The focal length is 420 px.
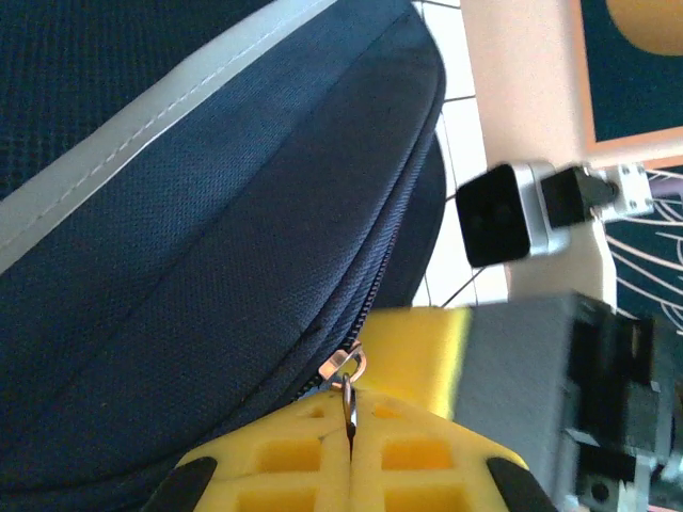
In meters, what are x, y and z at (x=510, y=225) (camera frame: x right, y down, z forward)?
(0.072, -0.014, 0.176)

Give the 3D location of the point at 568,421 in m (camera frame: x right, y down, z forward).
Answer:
(0.065, 0.047, 0.120)

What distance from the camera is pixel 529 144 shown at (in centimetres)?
54.1

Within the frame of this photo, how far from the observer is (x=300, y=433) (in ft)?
0.235

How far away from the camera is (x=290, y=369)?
95 millimetres

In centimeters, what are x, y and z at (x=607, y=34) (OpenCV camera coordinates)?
(29.8, -24.9, 46.4)

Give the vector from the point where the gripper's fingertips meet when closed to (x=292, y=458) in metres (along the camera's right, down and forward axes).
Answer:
(-0.009, 0.000, -0.022)

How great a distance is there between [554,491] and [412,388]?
51 millimetres

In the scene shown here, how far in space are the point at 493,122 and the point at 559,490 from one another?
19.69 inches

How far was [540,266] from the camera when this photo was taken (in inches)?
7.02

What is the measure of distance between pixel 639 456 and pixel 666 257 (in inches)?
19.43

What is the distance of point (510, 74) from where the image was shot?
0.524 metres

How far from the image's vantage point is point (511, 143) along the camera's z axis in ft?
1.805

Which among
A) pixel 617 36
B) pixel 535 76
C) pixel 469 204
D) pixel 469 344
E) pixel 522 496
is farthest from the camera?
pixel 535 76

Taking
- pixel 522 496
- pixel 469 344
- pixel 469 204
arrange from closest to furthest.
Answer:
pixel 522 496, pixel 469 344, pixel 469 204

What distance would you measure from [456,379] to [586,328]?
5.1 centimetres

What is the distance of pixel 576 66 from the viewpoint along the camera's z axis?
48.8 centimetres

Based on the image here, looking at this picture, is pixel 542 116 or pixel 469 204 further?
pixel 542 116

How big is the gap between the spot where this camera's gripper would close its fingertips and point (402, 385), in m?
0.022

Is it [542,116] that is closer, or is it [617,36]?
[617,36]

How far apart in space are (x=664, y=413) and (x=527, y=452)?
50 millimetres

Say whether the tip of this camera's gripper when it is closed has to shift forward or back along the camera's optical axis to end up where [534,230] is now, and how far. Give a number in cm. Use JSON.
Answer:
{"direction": "forward", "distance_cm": 7.4}

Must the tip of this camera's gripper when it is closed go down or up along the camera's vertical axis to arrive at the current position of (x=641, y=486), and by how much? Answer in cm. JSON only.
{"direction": "down", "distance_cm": 3.2}

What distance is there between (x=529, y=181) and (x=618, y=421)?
3.63 inches

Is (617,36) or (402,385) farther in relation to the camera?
(617,36)

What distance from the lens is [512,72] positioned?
1.713ft

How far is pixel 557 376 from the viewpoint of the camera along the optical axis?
0.367 feet
